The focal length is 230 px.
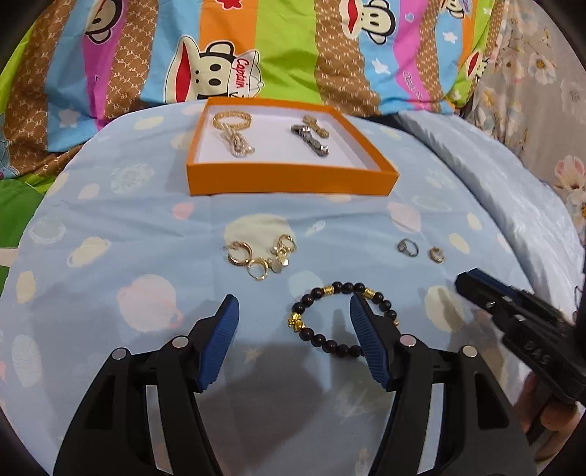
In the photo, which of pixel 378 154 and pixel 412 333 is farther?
pixel 378 154

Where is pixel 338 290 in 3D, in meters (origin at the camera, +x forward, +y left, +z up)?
(0.150, -0.031, -0.036)

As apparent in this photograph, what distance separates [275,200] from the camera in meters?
0.20

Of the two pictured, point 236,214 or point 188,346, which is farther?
point 236,214

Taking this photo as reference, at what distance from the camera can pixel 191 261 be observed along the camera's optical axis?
146 millimetres

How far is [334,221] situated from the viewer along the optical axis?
0.634 ft

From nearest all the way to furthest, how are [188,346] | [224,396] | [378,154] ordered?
1. [188,346]
2. [224,396]
3. [378,154]

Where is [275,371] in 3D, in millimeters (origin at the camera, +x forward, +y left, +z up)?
(112, 10, -76)

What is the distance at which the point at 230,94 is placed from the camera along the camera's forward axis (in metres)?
0.38

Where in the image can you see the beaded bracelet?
(341, 319)

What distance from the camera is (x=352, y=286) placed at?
15.2 cm

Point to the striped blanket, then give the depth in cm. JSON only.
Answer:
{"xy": [293, 48], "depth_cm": 38.0}

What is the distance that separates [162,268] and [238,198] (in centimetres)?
8.8

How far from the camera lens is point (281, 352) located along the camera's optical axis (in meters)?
0.12

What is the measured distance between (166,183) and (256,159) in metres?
0.10

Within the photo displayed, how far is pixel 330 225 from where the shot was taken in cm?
19.0

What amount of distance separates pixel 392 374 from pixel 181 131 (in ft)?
1.09

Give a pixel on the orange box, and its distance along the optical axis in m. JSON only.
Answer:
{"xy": [289, 178], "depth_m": 0.192}

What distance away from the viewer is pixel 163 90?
341 millimetres

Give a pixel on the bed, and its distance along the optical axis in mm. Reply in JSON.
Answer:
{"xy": [110, 220], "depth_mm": 151}

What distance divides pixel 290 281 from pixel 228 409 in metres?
0.09
